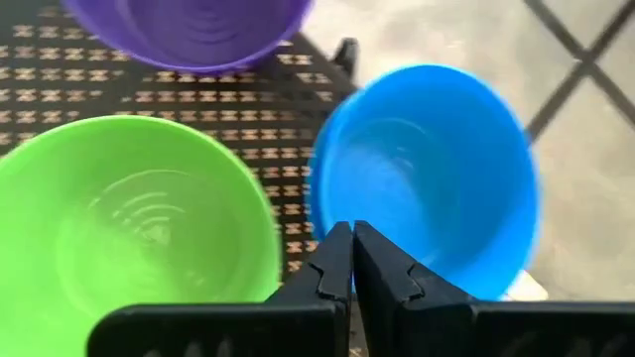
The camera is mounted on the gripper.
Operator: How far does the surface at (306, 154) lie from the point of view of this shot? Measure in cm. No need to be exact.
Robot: 19cm
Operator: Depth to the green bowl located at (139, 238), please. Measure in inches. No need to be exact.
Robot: 7in
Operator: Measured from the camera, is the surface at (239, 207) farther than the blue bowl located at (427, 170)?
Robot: no
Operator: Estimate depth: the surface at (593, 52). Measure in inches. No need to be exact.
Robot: 54in
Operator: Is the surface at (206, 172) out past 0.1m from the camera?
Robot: yes
